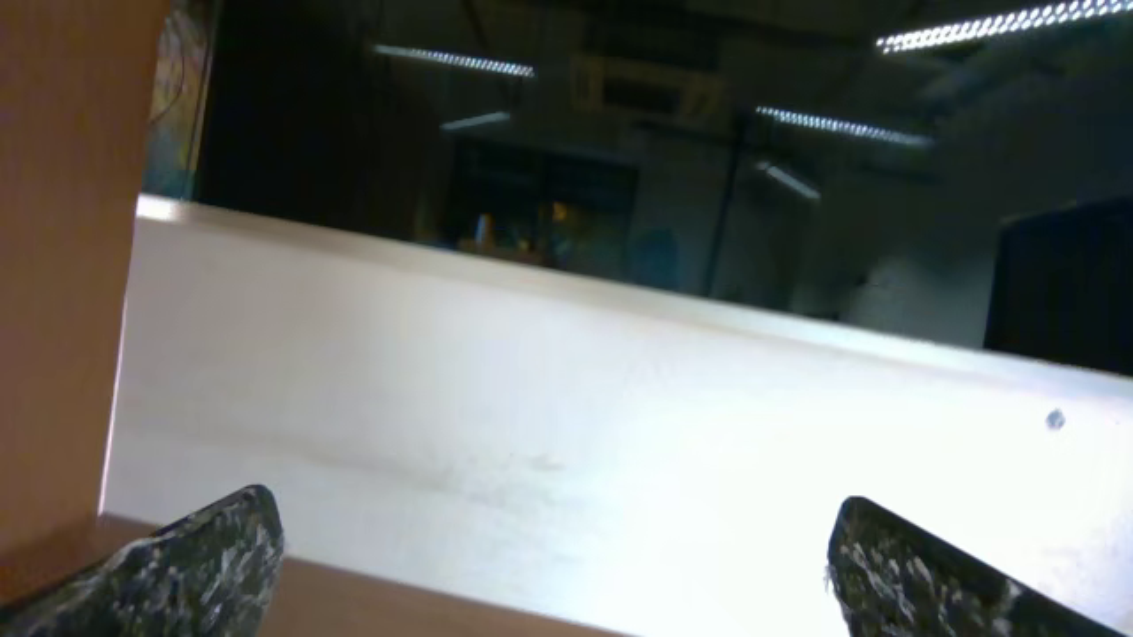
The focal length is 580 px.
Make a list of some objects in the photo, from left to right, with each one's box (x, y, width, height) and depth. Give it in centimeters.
- brown wooden panel: [0, 0, 166, 554], 57.9 cm
- brown wooden panel: [0, 517, 154, 86], 64.3 cm
- white panel: [106, 200, 1027, 435], 64.6 cm

